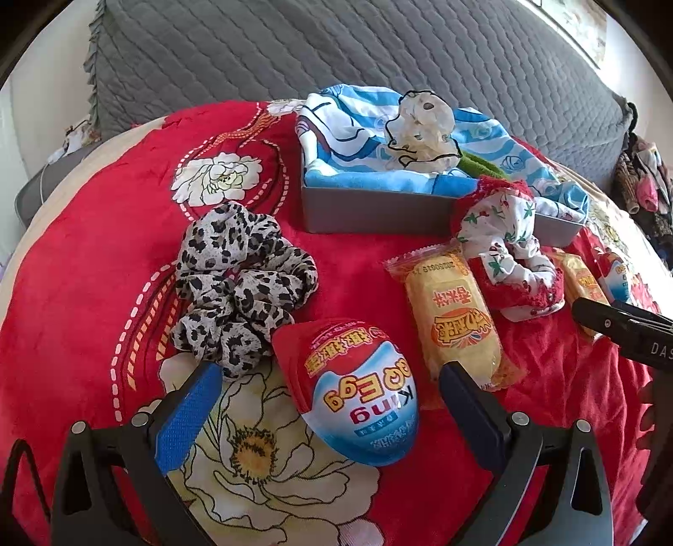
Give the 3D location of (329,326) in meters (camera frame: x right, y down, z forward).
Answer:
(-0.001, 0.016, 0.108)

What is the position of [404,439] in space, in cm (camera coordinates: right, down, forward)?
(2.8, 5.9, 8.5)

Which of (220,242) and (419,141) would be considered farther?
(419,141)

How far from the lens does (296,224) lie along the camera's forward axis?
0.187 metres

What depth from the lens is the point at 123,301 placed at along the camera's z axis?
0.123 meters

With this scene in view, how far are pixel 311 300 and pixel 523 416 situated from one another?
12.1cm

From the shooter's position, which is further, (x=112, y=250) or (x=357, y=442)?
(x=112, y=250)

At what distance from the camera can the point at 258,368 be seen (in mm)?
122

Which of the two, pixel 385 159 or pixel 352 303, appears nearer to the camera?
pixel 352 303

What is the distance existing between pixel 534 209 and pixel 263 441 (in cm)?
22.2

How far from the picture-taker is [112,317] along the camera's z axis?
0.115 m

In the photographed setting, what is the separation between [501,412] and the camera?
6.6 cm

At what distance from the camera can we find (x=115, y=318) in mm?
115

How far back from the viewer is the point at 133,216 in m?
0.163

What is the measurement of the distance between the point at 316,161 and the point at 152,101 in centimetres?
55.7

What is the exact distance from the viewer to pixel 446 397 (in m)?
0.097

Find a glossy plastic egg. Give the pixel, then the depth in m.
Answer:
(362, 391), 0.085 m

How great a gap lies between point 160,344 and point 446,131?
257mm
